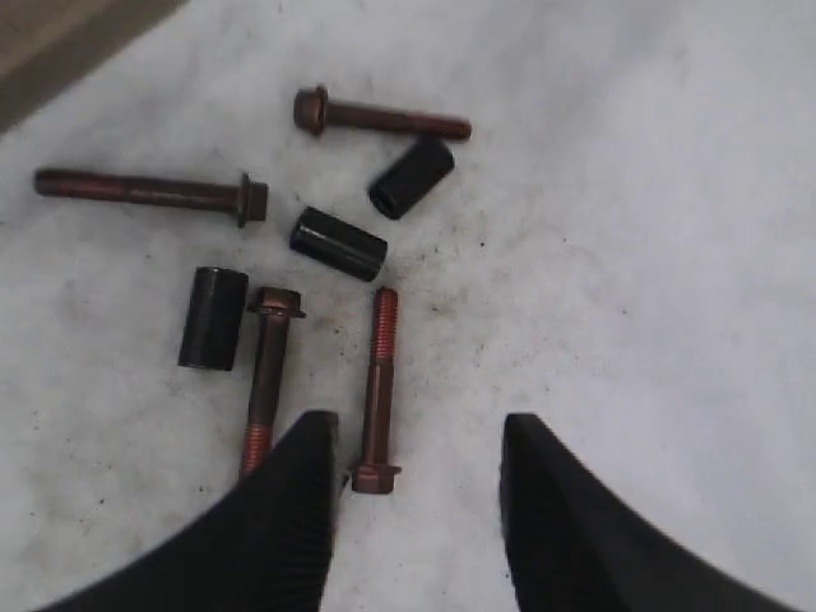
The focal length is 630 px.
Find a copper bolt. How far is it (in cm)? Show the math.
Position in the image: (372, 477)
Edges: (373, 494), (397, 305)
Size in the image = √((397 - 373)² + (494 - 305)²) = 191 px
Actual size ≈ 7.0 cm
Distance = focal length × actual size / size in the image = 630 × 7.0 / 191 = 23.1 cm
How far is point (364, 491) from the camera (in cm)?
22.6
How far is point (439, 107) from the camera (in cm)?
27.5
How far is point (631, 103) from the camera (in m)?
0.31
